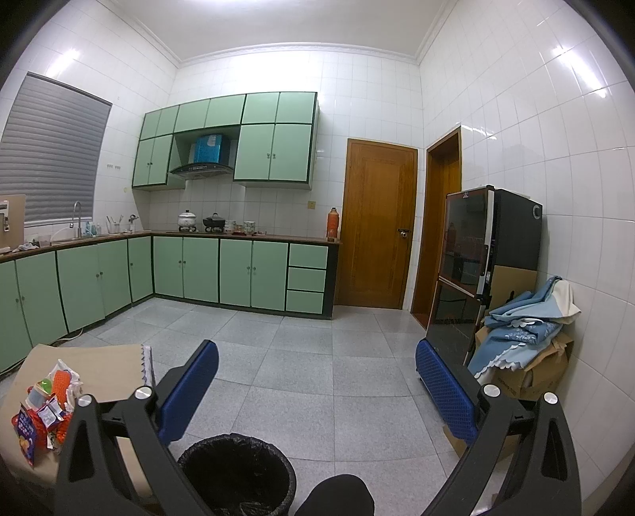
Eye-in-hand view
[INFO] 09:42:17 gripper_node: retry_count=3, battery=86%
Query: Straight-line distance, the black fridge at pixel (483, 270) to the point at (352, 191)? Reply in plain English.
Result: distance from the black fridge at pixel (483, 270) to the point at (352, 191) is roughly 2.15m
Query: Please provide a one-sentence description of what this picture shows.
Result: The picture shows a white-tiled kitchen with green cabinets, wooden doors and a dark refrigerator, viewed from behind two gripper jaws with blue pads.
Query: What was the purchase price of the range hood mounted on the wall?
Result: The photo cannot show its price.
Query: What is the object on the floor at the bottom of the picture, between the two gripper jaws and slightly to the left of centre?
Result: A black-lined waste bin.
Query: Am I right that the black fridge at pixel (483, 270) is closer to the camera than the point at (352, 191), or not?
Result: yes
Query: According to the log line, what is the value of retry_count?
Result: 3
